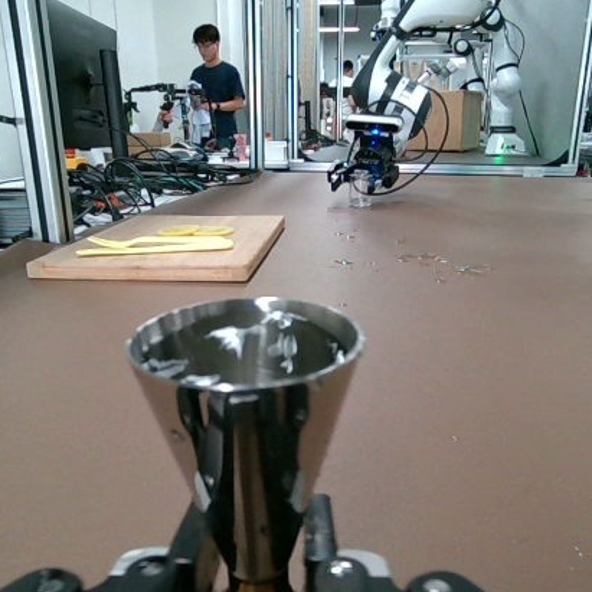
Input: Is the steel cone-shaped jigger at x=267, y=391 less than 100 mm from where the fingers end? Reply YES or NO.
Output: YES.
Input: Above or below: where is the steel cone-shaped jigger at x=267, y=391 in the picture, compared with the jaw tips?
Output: Above.
